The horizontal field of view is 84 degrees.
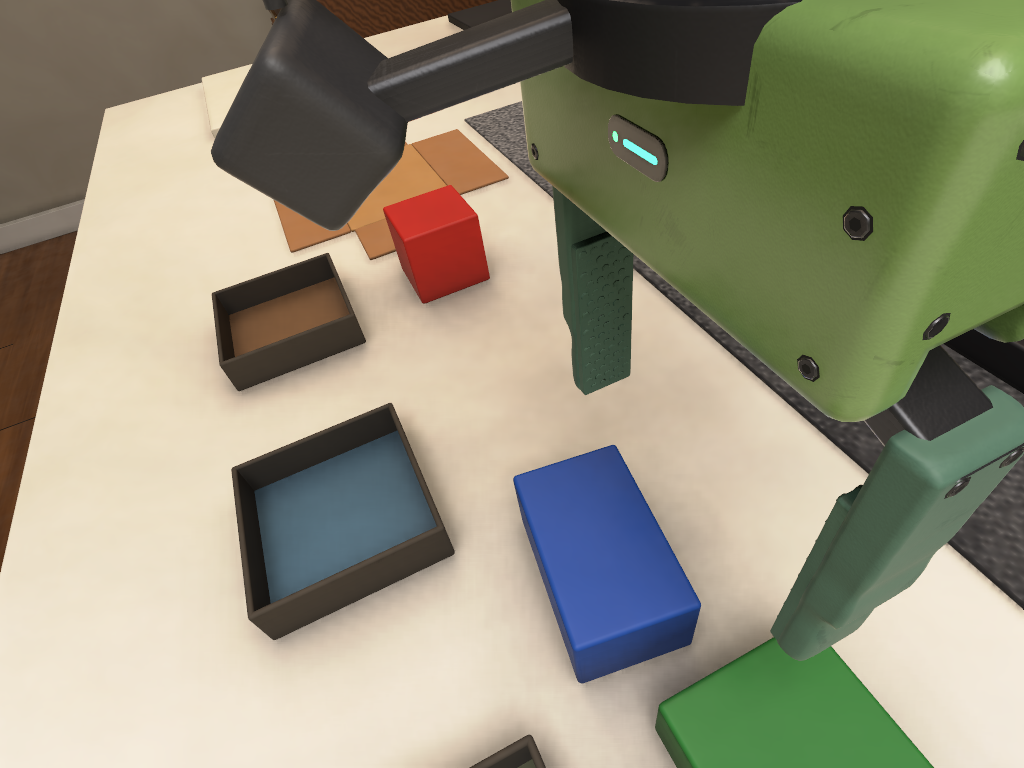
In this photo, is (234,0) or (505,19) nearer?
(505,19)

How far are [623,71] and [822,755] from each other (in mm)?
205

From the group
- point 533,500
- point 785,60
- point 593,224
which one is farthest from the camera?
point 533,500

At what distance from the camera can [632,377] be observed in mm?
342

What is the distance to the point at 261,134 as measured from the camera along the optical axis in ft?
0.286

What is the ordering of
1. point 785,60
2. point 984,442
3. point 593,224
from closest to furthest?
point 785,60, point 984,442, point 593,224

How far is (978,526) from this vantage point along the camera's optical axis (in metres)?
0.250

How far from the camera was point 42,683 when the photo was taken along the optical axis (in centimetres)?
26.0

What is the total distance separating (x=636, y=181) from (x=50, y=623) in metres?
0.342

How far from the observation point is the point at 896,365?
77 millimetres

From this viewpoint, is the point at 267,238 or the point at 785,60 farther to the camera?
the point at 267,238

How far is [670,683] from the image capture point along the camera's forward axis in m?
0.226

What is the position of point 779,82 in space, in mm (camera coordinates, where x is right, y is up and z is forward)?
(33, 37, 71)

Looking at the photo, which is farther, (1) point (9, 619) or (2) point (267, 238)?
(2) point (267, 238)

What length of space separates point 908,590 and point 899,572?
0.507ft

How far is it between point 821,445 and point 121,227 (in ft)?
2.132

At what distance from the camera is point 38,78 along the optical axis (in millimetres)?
2102

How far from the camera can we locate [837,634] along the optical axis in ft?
0.476

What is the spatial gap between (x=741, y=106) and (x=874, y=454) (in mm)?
261

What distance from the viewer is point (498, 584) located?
264mm

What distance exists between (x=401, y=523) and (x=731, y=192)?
0.791 feet

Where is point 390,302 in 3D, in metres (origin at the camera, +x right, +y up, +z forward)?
(-0.091, 0.061, 0.427)

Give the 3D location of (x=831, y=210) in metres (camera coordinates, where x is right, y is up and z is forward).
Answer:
(0.040, 0.022, 0.071)
